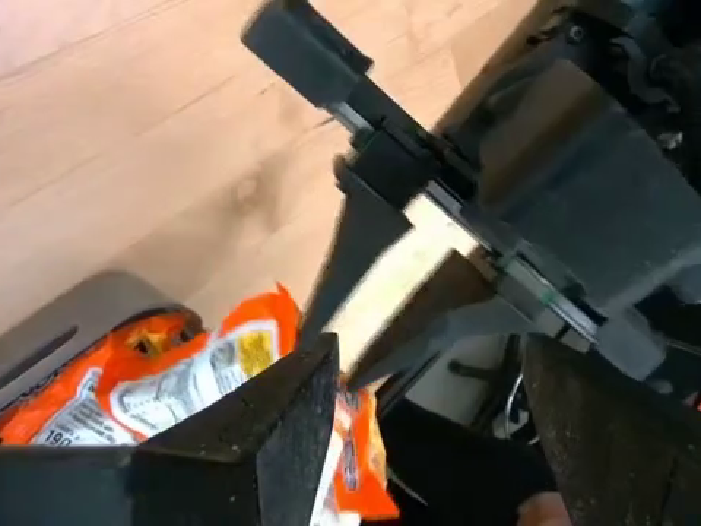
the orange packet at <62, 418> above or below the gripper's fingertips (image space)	Below
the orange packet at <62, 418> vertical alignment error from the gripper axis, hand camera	Down by 8.0 centimetres
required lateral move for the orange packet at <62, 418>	Left
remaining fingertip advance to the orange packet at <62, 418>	7.8 centimetres
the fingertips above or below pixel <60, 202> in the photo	Below
